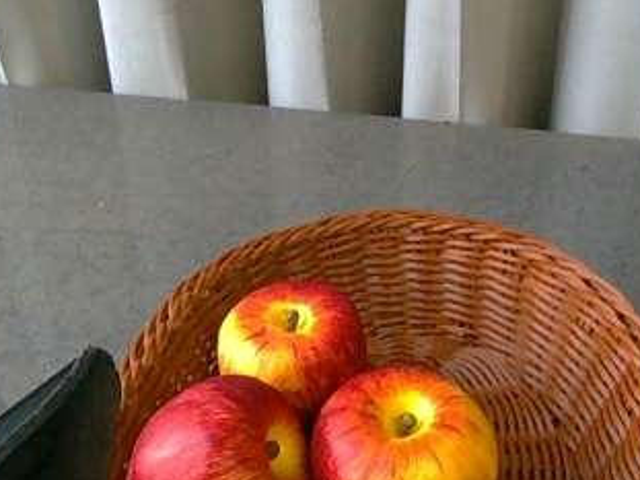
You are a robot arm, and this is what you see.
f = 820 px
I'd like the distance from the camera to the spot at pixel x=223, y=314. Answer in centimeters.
41.9 cm

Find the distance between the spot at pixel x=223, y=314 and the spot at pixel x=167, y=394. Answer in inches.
2.3 in

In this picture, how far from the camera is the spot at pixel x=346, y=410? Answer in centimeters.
32.2 cm

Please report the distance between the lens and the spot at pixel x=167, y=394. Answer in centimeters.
37.6 cm

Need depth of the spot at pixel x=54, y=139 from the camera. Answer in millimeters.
695 mm

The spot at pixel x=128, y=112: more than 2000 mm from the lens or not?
no

